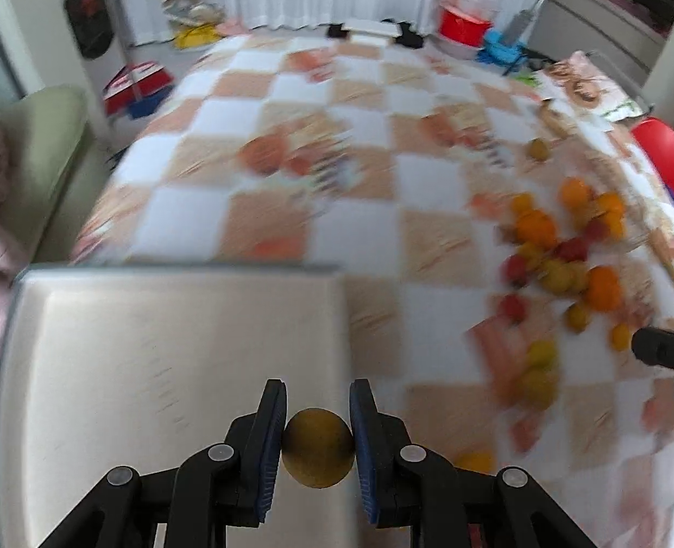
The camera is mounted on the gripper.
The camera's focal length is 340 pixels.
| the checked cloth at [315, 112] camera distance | 30.2cm |
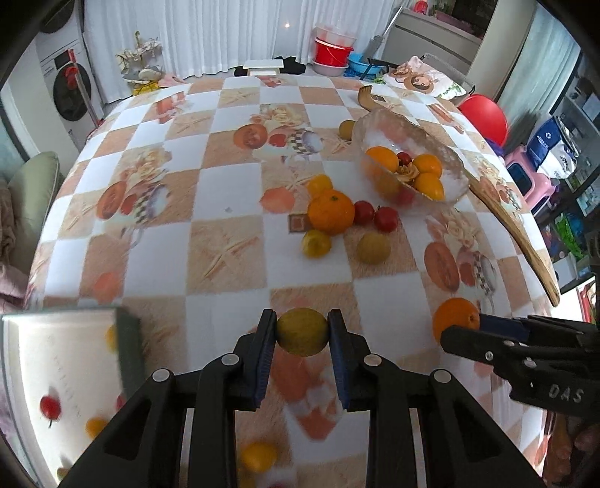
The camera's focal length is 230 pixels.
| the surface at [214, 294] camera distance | 15.7cm |
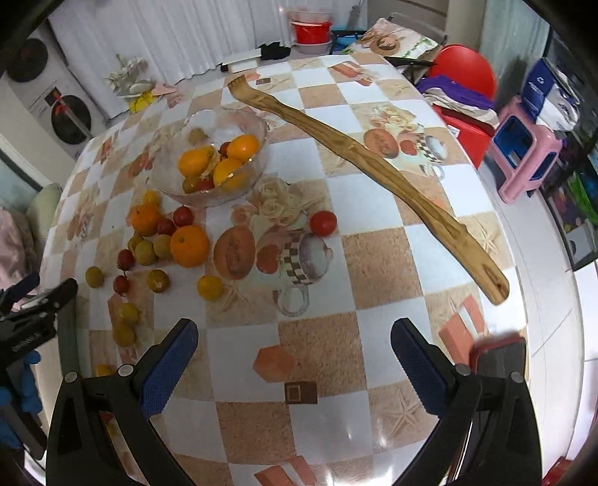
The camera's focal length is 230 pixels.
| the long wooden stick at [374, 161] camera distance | 21.1cm |
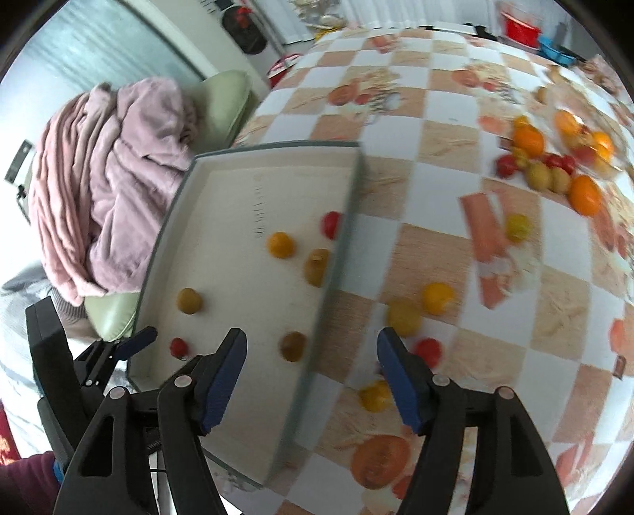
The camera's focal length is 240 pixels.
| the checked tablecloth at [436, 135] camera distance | 19.0cm |
